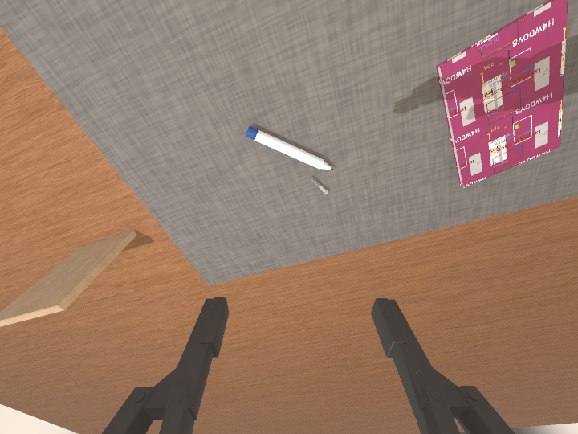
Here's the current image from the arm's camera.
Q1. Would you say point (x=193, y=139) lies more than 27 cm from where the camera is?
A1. yes

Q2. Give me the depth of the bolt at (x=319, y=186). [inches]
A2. around 15.2 in

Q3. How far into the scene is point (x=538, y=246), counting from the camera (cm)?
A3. around 128.6 cm

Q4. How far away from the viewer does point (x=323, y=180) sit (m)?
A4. around 0.388 m

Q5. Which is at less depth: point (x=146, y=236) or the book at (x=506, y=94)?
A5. the book at (x=506, y=94)

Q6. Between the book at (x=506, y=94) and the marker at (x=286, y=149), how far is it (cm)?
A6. around 30.6 cm

